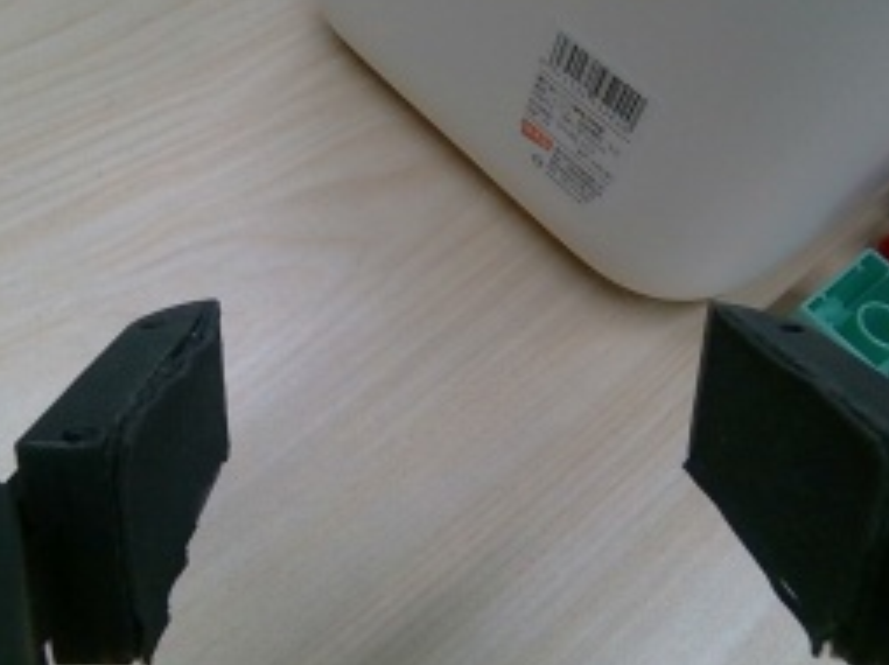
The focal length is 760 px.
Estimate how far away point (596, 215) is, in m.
0.177
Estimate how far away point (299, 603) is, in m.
0.153
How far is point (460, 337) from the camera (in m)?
0.190
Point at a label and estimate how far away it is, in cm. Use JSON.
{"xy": [586, 106], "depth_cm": 16.0}
